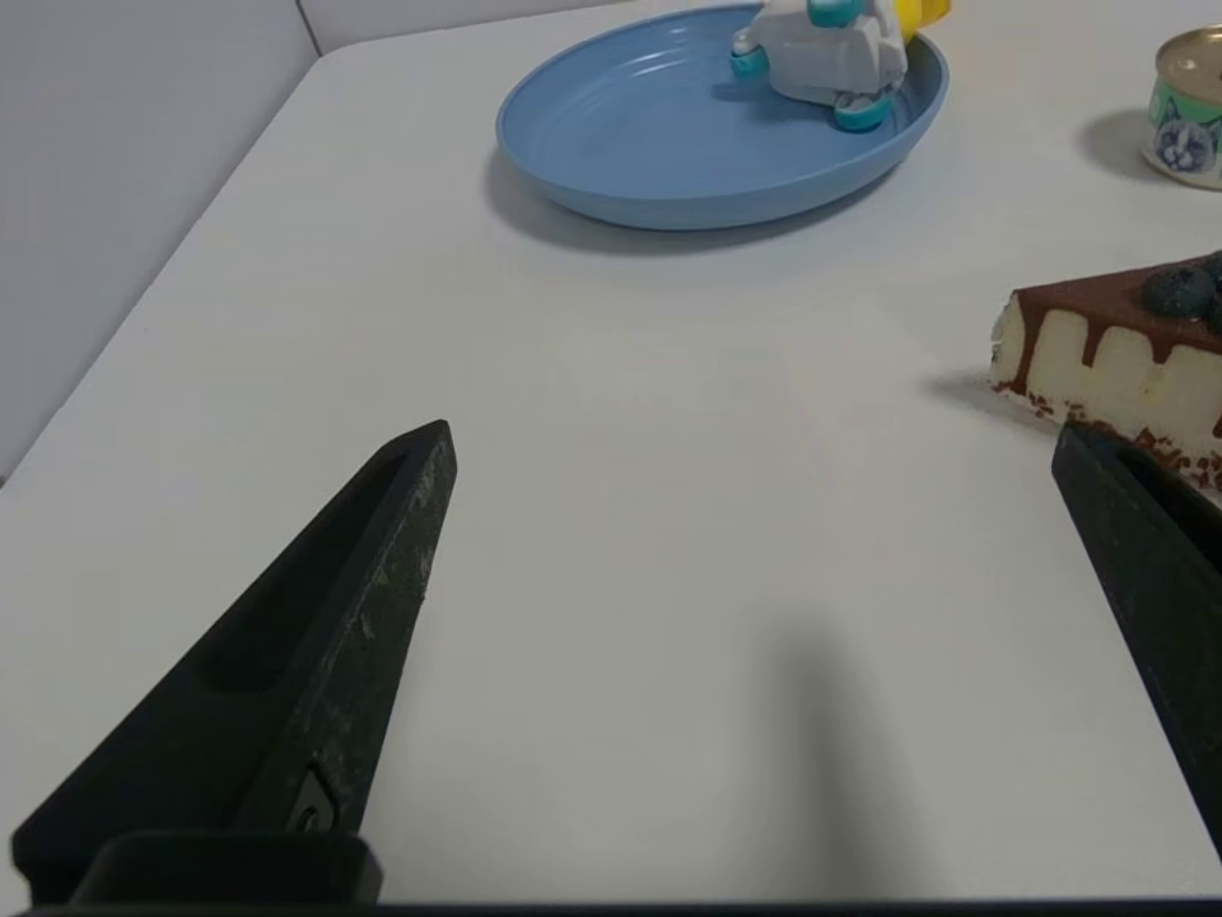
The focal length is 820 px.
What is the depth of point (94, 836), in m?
0.06
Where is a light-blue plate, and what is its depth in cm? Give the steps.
Pixel: (663, 144)
Endpoints: (502, 148), (948, 85)
Span in the image = sqrt((948 - 502)^2 + (148 - 85)^2) = 450 px
Physical span ≈ 19.3 cm
Depth = focal length * physical span / span in the image = 820 * 19.3 / 450 = 35.2 cm
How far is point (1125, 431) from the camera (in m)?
0.21
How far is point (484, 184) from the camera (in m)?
0.39
